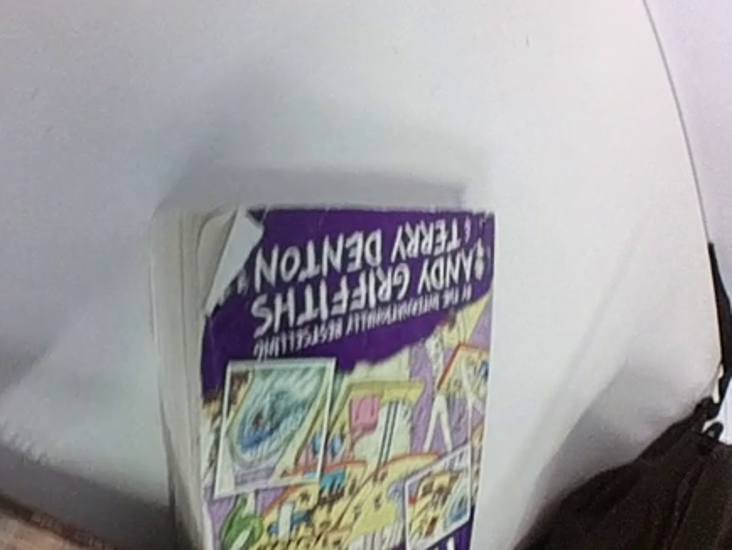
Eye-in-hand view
How far back from the lens is the spot at (351, 68)?
=> 19.6 centimeters
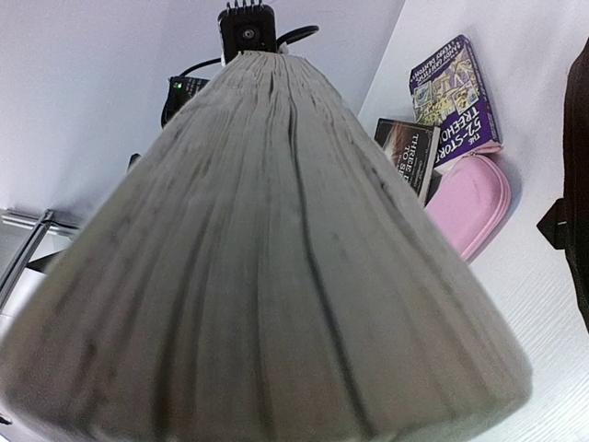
How far back from the lens is the spot at (551, 243)?
=> 24.7 centimeters
